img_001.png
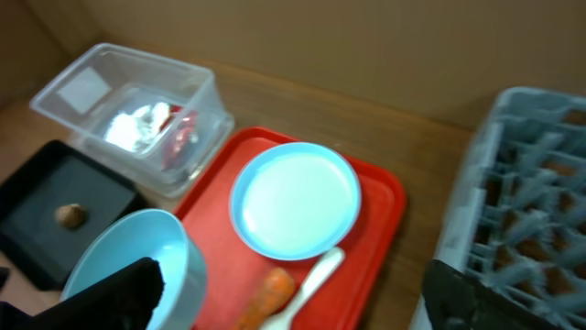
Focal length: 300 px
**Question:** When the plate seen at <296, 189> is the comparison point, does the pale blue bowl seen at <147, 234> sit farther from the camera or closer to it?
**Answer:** closer

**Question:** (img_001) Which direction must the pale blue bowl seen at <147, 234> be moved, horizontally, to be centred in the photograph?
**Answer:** right

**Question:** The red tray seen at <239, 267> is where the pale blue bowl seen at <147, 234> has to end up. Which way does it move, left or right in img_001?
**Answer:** right

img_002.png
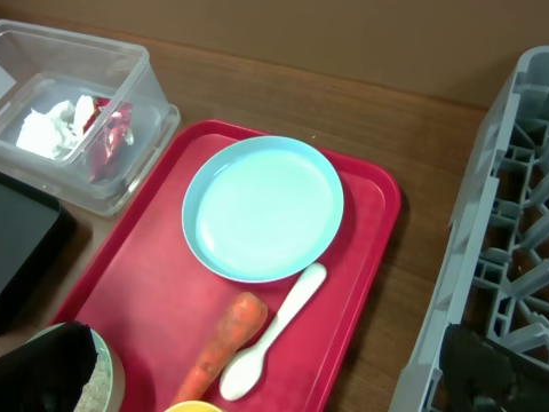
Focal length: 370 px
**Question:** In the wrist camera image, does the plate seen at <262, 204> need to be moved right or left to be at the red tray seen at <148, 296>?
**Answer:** left

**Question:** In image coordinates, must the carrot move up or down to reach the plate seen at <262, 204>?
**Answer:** up

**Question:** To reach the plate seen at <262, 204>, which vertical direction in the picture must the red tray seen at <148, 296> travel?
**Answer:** up

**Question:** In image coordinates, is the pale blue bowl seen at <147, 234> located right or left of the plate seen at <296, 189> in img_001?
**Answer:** left

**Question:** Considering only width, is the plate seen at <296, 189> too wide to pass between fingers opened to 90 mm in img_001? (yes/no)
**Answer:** yes

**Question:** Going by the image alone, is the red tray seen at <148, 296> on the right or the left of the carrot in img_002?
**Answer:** left

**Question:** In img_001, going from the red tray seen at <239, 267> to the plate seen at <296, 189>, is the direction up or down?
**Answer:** up

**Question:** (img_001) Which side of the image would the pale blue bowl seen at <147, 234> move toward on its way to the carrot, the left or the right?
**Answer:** right

